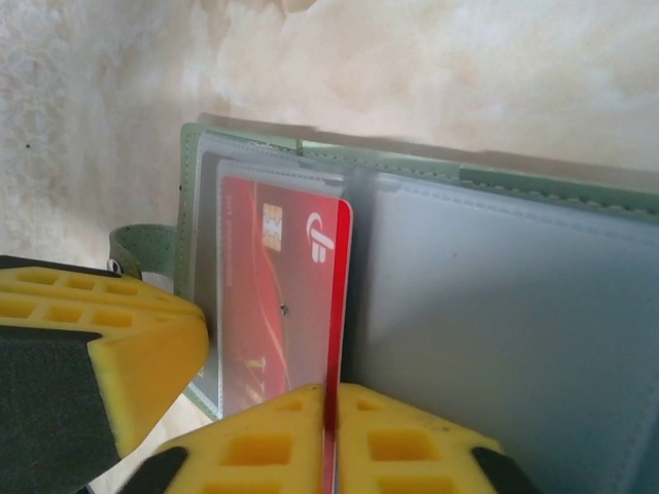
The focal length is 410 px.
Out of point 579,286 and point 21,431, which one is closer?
point 579,286

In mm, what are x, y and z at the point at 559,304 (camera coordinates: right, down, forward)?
(38, 9, 67)

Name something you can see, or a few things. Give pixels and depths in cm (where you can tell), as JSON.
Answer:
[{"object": "clear plastic sleeve", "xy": [221, 197]}, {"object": "red plastic credit card", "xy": [270, 310], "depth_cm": 10.9}, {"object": "soft grey-green bifold card holder", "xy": [577, 189], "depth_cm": 6.7}]

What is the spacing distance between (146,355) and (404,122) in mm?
90

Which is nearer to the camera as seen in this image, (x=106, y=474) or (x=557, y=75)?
(x=557, y=75)

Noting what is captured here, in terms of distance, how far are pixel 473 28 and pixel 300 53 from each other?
0.048 m

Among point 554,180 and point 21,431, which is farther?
point 21,431

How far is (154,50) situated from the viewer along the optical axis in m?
0.161

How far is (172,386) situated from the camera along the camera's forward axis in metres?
0.120

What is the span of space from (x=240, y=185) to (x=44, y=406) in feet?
0.239

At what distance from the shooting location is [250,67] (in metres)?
0.122

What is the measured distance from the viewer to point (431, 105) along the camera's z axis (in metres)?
0.084

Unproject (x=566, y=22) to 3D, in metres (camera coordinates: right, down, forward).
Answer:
(0.039, -0.038, 0.067)

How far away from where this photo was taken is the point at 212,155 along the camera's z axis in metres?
0.131

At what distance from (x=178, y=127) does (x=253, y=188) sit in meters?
0.064

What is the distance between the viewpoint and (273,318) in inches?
4.26

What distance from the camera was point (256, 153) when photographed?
0.386 ft

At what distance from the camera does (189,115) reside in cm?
14.7
